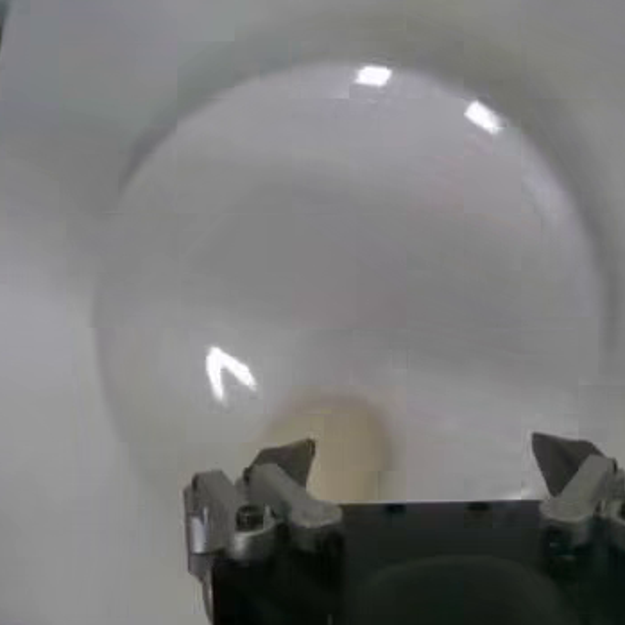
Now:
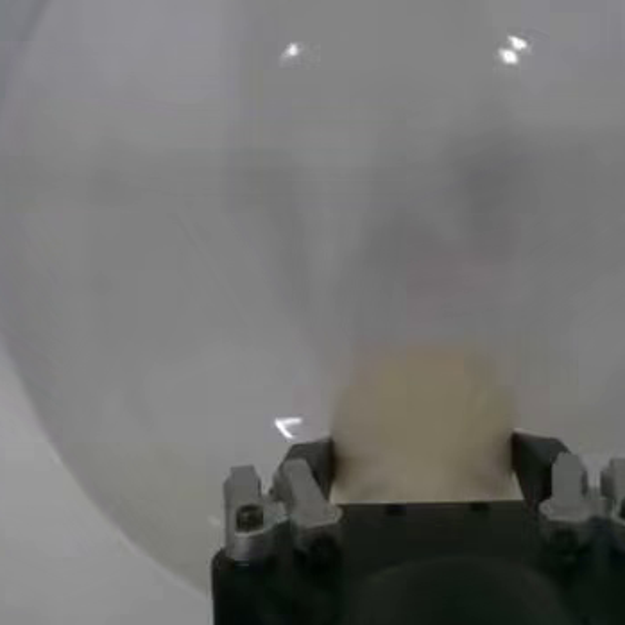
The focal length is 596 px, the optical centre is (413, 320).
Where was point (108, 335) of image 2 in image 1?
[148, 340]
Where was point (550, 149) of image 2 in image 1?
[467, 290]
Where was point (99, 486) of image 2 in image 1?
[118, 434]
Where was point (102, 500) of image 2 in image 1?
[118, 444]
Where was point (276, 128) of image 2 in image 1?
[291, 232]
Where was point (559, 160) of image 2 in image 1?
[471, 298]
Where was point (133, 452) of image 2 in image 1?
[146, 418]
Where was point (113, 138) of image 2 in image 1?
[183, 216]
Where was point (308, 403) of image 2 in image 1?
[267, 415]
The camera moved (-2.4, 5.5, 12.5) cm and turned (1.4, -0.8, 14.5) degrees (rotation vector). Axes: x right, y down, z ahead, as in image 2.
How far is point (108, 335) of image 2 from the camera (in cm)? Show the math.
Match in image 1: (148, 340)
Lens distortion: small
Corrected for the turn = (148, 340) rotated by (-1.4, 0.8, -14.5) degrees = (172, 419)
Shift in y = 419 - 335 = 84 px
Pixels from centre = 419 - 320 = 99 px
Depth = (focal length * move down - pixels from centre * move ahead) / shift = (596 * 5.5 - 99 * 12.5) / 84 = (3278 - 1237.5) / 84 = 2040.5 / 84 = 24.3 cm
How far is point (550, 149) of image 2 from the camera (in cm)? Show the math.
Match in image 1: (467, 290)
Lens distortion: small
Corrected for the turn = (467, 290) rotated by (-1.4, 0.8, -14.5) degrees = (468, 291)
Shift in y = 291 - 149 = 142 px
Pixels from centre = 291 - 320 = -29 px
Depth = (focal length * move down - pixels from centre * move ahead) / shift = (596 * 5.5 - (-29) * 12.5) / 142 = (3278 - (-362.5)) / 142 = 3640.5 / 142 = 25.6 cm
